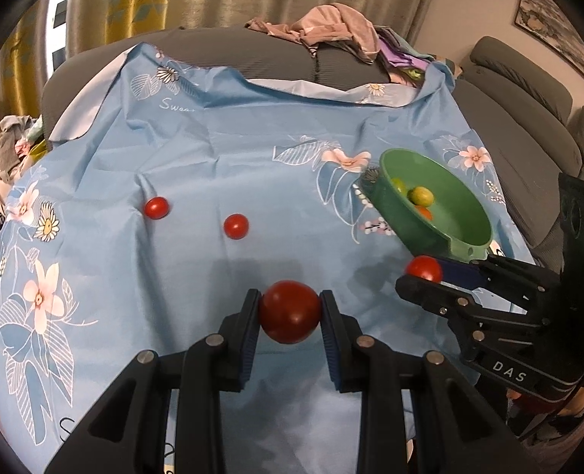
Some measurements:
the depth at the spot at pixel (137, 246)?

190 millimeters

the depth at the spot at pixel (408, 119)?

616 millimeters

the depth at the spot at pixel (420, 220)?

227 millimeters

the depth at the spot at pixel (272, 434)?

127 millimeters

the depth at the spot at pixel (161, 194)?

269 millimeters

the depth at the spot at pixel (379, 312)?

213 millimeters

what depth is the spot at pixel (295, 154) at

342 millimeters

what is distance between the spot at pixel (379, 312) and the spot at pixel (408, 119)

672 millimeters

